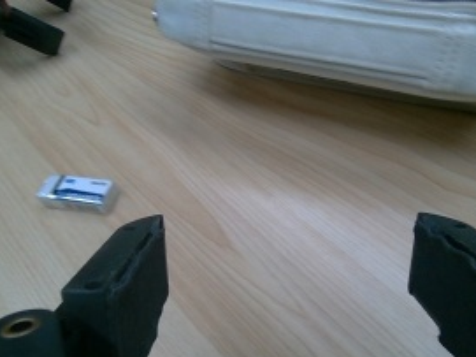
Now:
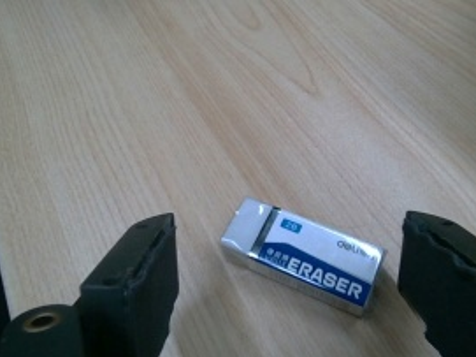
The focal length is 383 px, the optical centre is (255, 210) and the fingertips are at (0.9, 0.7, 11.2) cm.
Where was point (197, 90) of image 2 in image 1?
[32, 134]
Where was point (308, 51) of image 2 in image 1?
[96, 103]
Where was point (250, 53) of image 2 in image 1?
[63, 109]
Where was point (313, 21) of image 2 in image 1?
[100, 87]
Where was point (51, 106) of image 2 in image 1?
out of view
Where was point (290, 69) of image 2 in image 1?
[85, 113]
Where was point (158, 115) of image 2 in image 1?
[9, 150]
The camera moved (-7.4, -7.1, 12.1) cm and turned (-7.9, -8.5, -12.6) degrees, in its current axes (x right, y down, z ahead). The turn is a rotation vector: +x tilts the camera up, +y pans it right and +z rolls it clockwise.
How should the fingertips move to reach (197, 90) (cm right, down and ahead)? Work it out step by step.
In image 1: (32, 134)
Lens distortion: small
With the camera's turn undone = (32, 134) rotated by (7.9, 8.5, 12.6) degrees = (121, 44)
Disparity in x = 121 - 197 = -76 px
Pixels from centre = 121 - 255 = -134 px
Depth = (focal length · move right - pixels from centre · move ahead) / disparity = (383 · (-7.4) - (-134) · 12.1) / (-76) = (-2834.2 - (-1621.4)) / (-76) = -1212.8 / (-76) = 16.0 cm
Right of the camera = (x - centre x) · depth / focal length = (197 - 255) · 16.0 / 383 = -2.4 cm
Down from the camera = (y - centre y) · depth / focal length = (90 - 210) · 16.0 / 383 = -5.0 cm
From the fingertips = (right, down, depth) - fingertips = (-2.4, -5.0, 16.0) - (0.9, 0.7, 11.2) = (-3.3, -5.7, 4.8) cm
Would closing now pinch that exact spot? no
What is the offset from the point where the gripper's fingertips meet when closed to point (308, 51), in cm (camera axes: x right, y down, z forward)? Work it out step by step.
In image 1: (96, 103)
Lens distortion: small
With the camera's turn undone = (96, 103) rotated by (7.9, 8.5, 12.6) degrees = (185, 23)
Disparity in x = 185 - 308 = -123 px
Pixels from centre = 185 - 255 = -70 px
Depth = (focal length · move right - pixels from centre · move ahead) / disparity = (383 · (-7.4) - (-70) · 12.1) / (-123) = (-2834.2 - (-847)) / (-123) = -1987.2 / (-123) = 16.2 cm
Right of the camera = (x - centre x) · depth / focal length = (308 - 255) · 16.2 / 383 = 2.2 cm
Down from the camera = (y - centre y) · depth / focal length = (51 - 210) · 16.2 / 383 = -6.7 cm
From the fingertips = (right, down, depth) - fingertips = (2.2, -6.7, 16.2) - (0.9, 0.7, 11.2) = (1.3, -7.4, 5.0) cm
Would closing now pinch that exact spot? no
